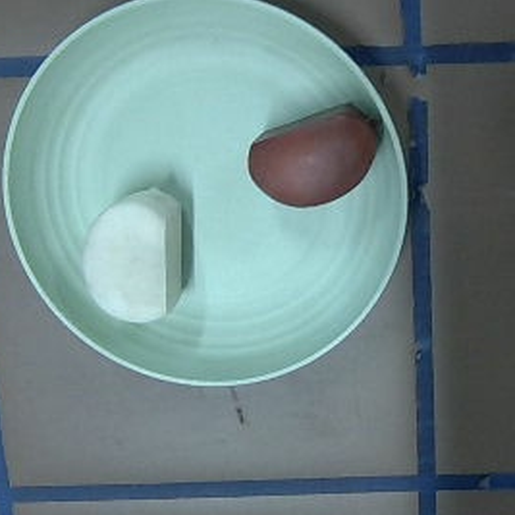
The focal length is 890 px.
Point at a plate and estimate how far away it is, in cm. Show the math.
Pixel: (159, 91)
Opposite edges: (61, 44), (349, 332)
Span in pixels = √((349 − 61)² + (332 − 44)²) = 407 px
Real span ≈ 19.7 cm
Distance from the camera = focal length × real span / span in pixels = 890 × 19.7 / 407 = 43.1 cm
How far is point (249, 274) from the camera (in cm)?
47.1
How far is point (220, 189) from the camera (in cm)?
46.1
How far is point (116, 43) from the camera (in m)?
0.434
